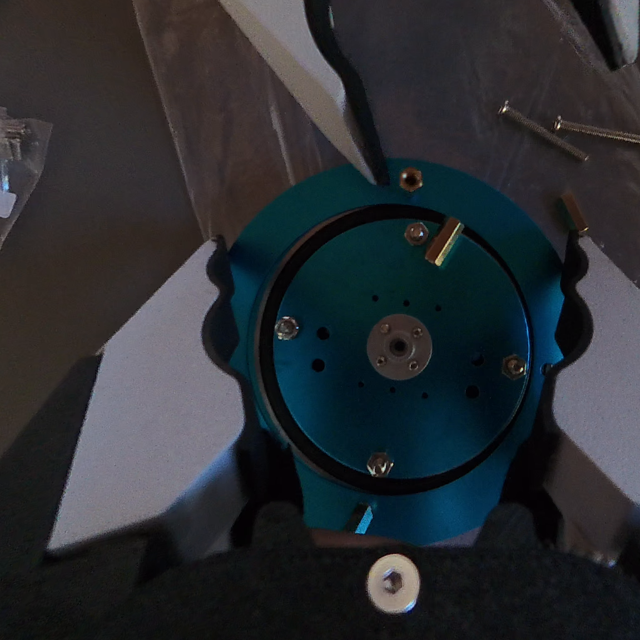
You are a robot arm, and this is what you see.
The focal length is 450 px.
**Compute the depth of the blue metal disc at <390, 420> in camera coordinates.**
The camera is 5.5 in from the blue metal disc at <390, 420>.

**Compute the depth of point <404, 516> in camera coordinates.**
The camera is 5.5 in from point <404, 516>.

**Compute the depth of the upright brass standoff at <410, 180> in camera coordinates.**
The camera is 5.3 in from the upright brass standoff at <410, 180>.

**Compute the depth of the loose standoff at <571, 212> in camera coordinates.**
The camera is 5.6 in from the loose standoff at <571, 212>.

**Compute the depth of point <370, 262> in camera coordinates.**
The camera is 5.5 in from point <370, 262>.

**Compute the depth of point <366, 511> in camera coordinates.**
The camera is 5.5 in from point <366, 511>.

